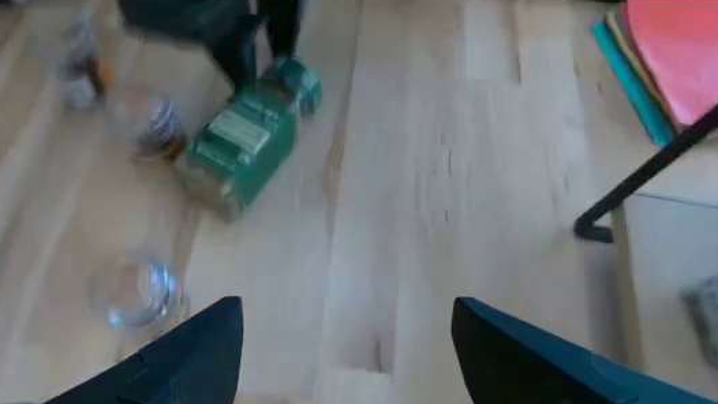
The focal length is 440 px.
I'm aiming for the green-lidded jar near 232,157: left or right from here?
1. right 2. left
2. left
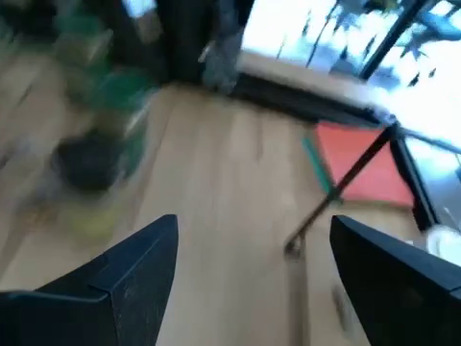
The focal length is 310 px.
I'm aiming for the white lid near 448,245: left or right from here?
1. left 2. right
2. right
